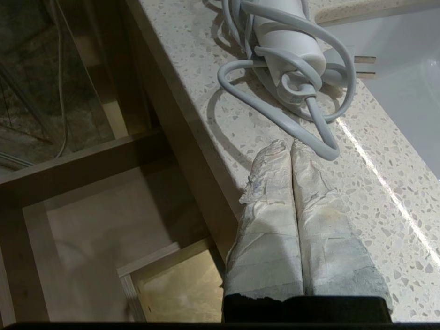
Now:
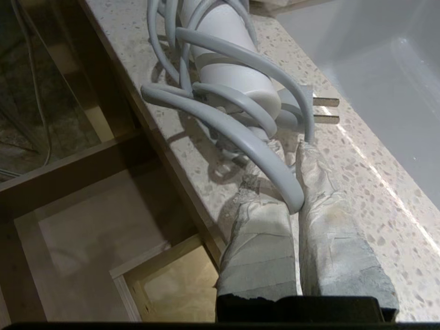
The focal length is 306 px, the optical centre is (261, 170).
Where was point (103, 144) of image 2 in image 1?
[118, 140]
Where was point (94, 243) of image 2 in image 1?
[100, 239]
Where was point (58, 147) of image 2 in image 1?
[70, 139]
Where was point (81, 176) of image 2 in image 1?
[93, 170]
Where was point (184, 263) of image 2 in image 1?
[186, 266]
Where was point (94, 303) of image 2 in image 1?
[95, 299]
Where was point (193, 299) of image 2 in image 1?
[193, 301]
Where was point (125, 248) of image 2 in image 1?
[130, 246]
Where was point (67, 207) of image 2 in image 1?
[76, 200]
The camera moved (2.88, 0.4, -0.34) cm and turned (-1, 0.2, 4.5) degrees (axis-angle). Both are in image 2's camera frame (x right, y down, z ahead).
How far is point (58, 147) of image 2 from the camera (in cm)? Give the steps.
Match in image 1: (70, 139)
Lens distortion: small
With the camera's turn undone = (70, 139) rotated by (1, -0.2, -4.5) degrees = (66, 149)
Disparity in x = 66 - 58 = 8 px, too small to triangulate
Depth by eye ≈ 105.0 cm
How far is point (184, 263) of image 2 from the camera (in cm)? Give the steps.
Match in image 1: (186, 266)
Lens distortion: small
With the camera's turn undone = (186, 266) rotated by (1, -0.2, -4.5) degrees = (193, 266)
Disparity in x = 193 - 184 = 9 px, too small to triangulate
Depth by eye ≈ 75.6 cm
